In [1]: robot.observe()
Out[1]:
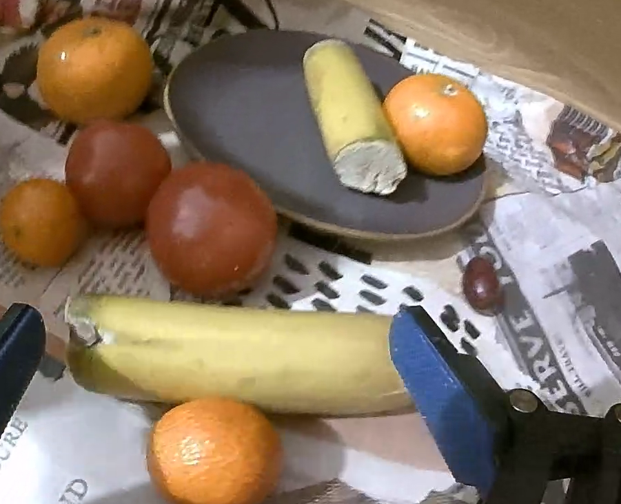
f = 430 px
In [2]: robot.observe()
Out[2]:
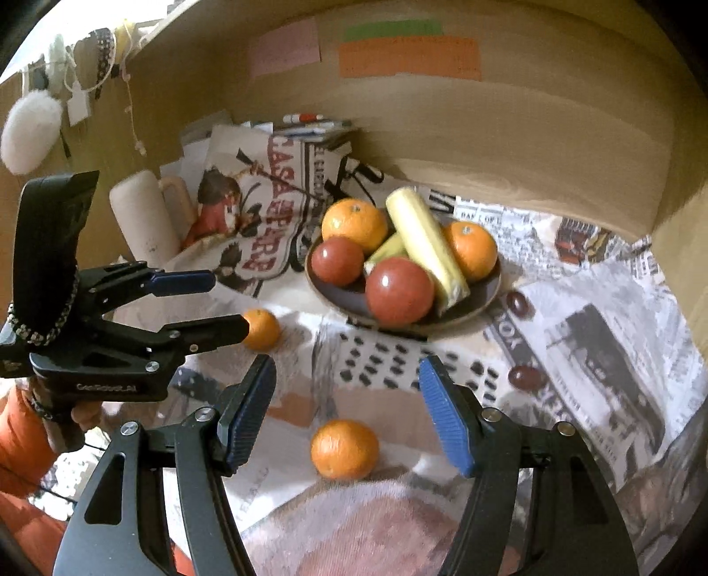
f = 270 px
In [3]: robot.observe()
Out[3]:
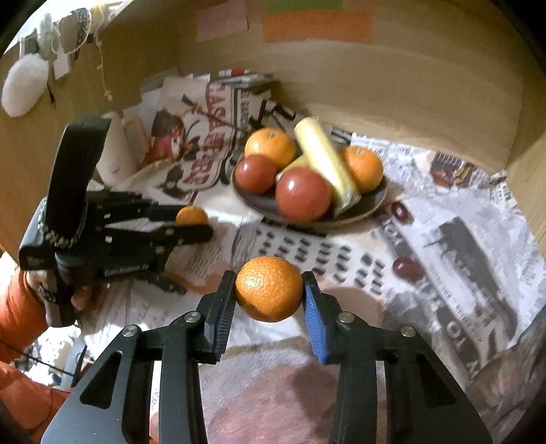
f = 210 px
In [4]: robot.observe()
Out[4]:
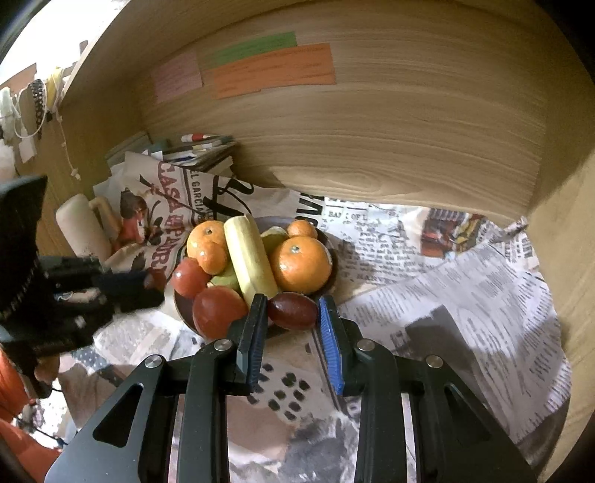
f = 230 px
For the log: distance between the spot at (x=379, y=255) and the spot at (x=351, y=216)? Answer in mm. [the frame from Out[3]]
47
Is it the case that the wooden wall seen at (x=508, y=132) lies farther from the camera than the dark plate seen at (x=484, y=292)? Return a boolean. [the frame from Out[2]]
True
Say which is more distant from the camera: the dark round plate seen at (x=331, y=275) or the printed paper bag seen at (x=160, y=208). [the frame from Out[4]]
printed paper bag
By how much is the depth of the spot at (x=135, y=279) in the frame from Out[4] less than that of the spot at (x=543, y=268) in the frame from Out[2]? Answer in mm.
120
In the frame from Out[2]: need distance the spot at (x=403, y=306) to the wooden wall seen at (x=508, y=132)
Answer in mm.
303
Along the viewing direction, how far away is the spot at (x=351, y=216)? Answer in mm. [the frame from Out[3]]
190
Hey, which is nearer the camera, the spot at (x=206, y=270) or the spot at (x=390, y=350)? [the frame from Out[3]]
spot at (x=390, y=350)
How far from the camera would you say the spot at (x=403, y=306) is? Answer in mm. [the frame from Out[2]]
179
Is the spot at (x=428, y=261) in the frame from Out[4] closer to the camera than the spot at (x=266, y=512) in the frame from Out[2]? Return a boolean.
False
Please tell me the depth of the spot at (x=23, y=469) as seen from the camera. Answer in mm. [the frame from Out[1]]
95
